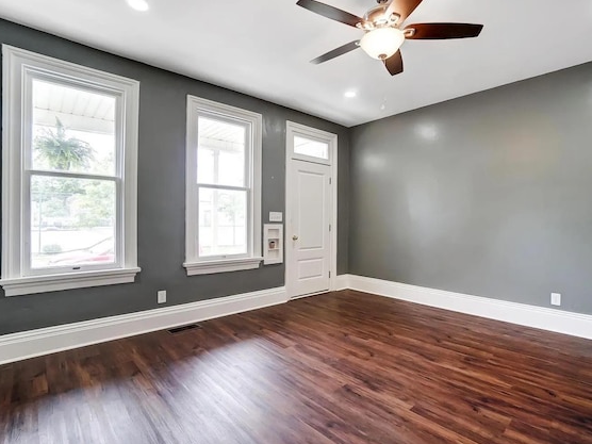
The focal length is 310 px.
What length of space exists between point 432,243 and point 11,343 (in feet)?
15.8

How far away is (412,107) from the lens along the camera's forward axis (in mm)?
4520

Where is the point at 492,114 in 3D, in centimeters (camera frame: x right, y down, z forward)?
(253, -138, 382)

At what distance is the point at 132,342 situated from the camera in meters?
3.13

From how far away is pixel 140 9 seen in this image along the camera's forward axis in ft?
8.30

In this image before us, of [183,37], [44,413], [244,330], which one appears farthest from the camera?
[244,330]

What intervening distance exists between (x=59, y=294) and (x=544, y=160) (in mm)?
5285

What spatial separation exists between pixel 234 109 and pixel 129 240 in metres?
2.07

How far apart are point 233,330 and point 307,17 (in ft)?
10.3

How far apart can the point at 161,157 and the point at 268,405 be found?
279 centimetres

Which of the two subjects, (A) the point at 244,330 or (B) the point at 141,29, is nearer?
(B) the point at 141,29

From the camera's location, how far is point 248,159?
4.30 meters

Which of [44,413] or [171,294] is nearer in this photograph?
[44,413]

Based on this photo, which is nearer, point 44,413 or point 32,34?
point 44,413

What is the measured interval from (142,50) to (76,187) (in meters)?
1.51

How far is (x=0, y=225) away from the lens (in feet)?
8.91

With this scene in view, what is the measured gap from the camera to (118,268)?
128 inches

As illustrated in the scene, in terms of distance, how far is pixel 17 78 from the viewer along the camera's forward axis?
2.78 m

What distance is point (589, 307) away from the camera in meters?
3.10

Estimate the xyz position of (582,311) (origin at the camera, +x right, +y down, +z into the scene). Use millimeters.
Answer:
(3084, 960, 3132)

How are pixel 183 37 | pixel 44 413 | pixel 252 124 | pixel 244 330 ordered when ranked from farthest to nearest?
1. pixel 252 124
2. pixel 244 330
3. pixel 183 37
4. pixel 44 413

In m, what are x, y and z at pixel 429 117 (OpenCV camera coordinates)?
(1.99, -1.55, 4.44)

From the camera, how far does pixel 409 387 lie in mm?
2221
